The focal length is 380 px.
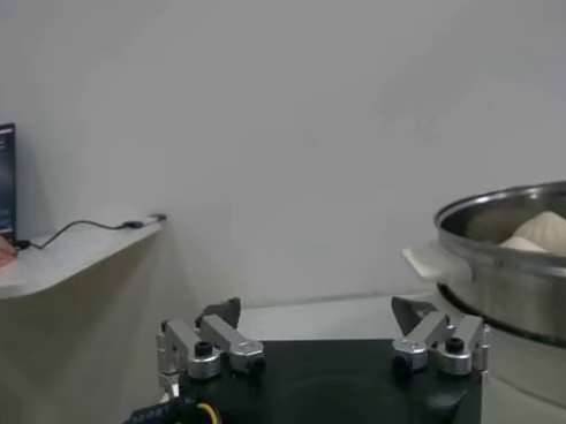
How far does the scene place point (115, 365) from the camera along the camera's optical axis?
859mm

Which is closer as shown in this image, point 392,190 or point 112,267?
point 392,190

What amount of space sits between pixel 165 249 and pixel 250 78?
379mm

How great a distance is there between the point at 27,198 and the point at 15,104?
7.54 inches

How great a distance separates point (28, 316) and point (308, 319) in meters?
0.647

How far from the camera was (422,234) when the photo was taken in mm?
704

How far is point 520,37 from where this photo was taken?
61.2 centimetres

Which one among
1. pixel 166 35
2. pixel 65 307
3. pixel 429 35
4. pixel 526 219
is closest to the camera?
pixel 526 219

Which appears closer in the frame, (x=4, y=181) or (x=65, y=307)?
(x=4, y=181)

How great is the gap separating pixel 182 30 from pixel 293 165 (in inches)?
12.46

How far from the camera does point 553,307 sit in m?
0.261

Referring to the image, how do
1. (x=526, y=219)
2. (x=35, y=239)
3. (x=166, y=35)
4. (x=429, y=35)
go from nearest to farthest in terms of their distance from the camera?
1. (x=526, y=219)
2. (x=429, y=35)
3. (x=166, y=35)
4. (x=35, y=239)

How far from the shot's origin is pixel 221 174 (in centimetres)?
73.9

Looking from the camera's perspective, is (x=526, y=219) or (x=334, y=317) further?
(x=334, y=317)

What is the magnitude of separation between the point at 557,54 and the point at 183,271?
2.577 ft

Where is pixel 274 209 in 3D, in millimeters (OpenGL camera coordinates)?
(-15, 5, -736)

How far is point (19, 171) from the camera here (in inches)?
31.63

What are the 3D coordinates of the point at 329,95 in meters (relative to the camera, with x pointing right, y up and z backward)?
(0.083, 0.210, -0.680)

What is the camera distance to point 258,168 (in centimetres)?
72.6

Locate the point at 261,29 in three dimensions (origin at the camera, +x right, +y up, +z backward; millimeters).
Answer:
(-39, 324, -675)

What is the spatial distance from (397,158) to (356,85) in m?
0.148

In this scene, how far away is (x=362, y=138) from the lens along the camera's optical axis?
0.686 m

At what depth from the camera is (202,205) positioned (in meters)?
0.757
